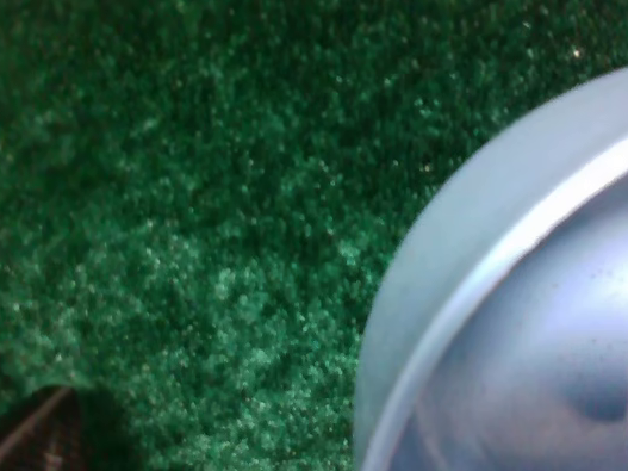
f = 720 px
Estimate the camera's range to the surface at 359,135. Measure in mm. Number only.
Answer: 121
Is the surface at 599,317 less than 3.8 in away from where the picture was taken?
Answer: No
